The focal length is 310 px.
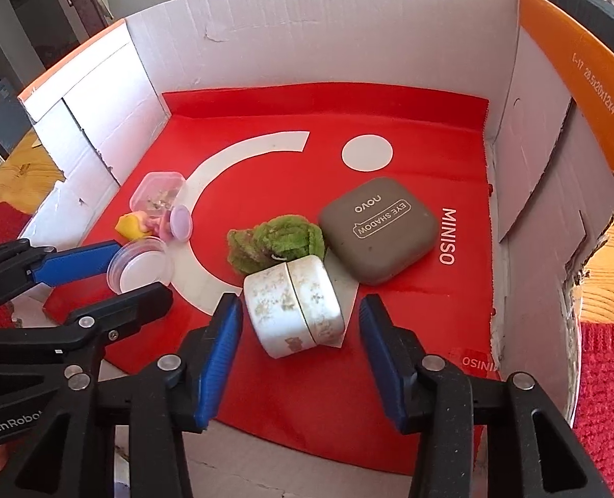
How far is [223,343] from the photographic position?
0.307 feet

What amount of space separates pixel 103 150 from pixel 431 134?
0.771 feet

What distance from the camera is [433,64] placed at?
153 millimetres

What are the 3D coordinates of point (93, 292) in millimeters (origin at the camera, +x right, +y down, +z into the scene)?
(-132, 30, 162)

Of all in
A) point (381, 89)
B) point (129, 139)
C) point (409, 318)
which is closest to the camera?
point (409, 318)

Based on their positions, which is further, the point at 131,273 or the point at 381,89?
the point at 381,89

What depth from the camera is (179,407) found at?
66 mm

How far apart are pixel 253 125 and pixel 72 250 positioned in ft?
0.51

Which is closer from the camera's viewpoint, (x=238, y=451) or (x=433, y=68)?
(x=238, y=451)

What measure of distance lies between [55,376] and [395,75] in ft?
0.73

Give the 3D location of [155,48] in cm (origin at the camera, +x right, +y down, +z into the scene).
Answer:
(-12.0, -15.6, 19.0)

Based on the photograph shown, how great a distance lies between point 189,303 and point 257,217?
6.1 cm

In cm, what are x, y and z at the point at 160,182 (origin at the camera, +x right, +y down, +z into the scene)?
(-9.6, -4.2, 18.6)

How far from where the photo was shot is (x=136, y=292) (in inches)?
5.08

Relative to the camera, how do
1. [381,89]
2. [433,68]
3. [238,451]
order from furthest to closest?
1. [381,89]
2. [433,68]
3. [238,451]

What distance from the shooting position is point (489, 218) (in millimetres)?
149

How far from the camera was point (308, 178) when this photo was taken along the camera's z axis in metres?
0.19

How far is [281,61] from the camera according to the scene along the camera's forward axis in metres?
0.18

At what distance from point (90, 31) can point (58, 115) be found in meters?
0.79

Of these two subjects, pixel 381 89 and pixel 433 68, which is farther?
pixel 381 89

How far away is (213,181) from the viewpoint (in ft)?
0.65

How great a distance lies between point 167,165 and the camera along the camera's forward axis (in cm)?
21.6

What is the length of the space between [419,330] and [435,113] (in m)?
0.14
